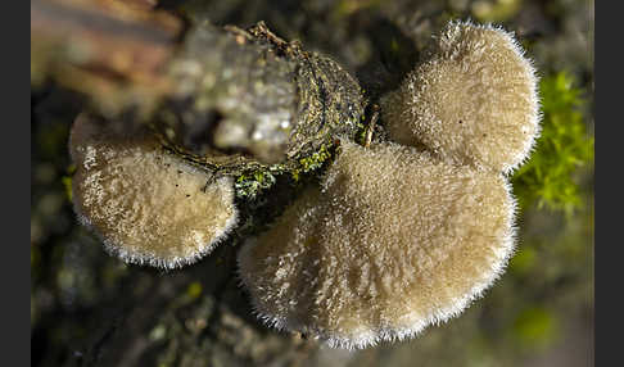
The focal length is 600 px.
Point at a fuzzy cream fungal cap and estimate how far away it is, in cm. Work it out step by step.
Position in the image: (380, 247)
Endpoints: (252, 293), (514, 203)
Size in pixels = sqrt((514 - 252)^2 + (293 - 203)^2) = 277 px
True size ≈ 2.4 cm
Distance = focal length * true size / size in pixels = 600 * 2.4 / 277 = 5.2 cm
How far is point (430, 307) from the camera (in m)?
0.051
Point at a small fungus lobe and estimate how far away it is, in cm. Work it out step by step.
Position in the image: (147, 198)
Endpoints: (69, 150), (217, 241)
Size in pixels = sqrt((217 - 69)^2 + (241 - 150)^2) = 174 px
True size ≈ 1.5 cm
Distance = focal length * true size / size in pixels = 600 * 1.5 / 174 = 5.2 cm
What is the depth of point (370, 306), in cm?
5.1
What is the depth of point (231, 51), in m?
0.039
